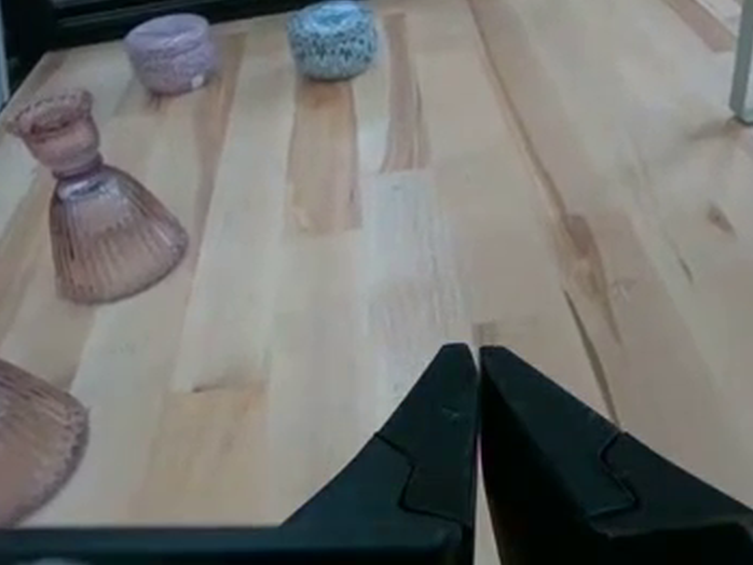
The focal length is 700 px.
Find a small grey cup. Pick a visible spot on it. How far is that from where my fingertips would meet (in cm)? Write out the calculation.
Where the fingertips would meet: pixel (489, 383), depth ≈ 10.9 cm
Small grey cup: pixel (331, 29), depth ≈ 47.6 cm
Forward = object depth - fingertip depth = 47.6 - 10.9 = 36.7 cm
Right of the fingertips ≈ -7.2 cm
Down from the fingertips ≈ -17.8 cm
Straight-line distance = √(forward² + right² + down²) = √(36.7² + (-7.2)² + (-17.8)²) = 41.4 cm
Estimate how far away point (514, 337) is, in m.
0.296
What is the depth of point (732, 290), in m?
0.300
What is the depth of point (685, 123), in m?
0.401
